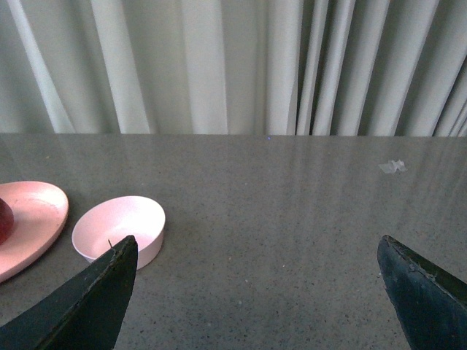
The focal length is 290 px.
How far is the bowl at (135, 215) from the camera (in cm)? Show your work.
Real span ≈ 12.2 cm
Edges: (75, 223), (163, 235)
Apparent span = √((163 - 75)² + (235 - 223)²) = 89 px
Distance from the camera = focal length · real span / apparent span = 290 · 12.2 / 89 = 39.8 cm
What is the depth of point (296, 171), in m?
0.58
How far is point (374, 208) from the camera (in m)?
0.48
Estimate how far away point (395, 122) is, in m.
0.67
